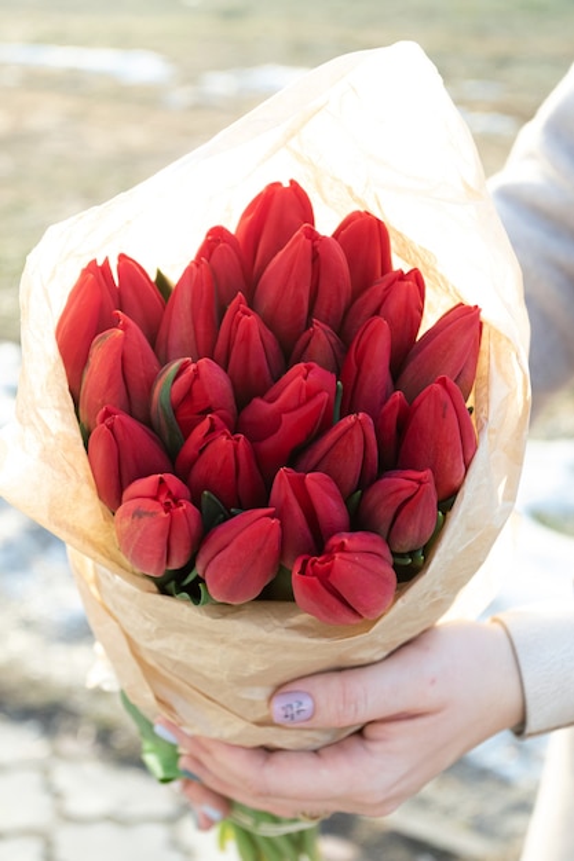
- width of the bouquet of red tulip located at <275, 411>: 7.8 inches
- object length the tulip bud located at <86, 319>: 2.6 inches
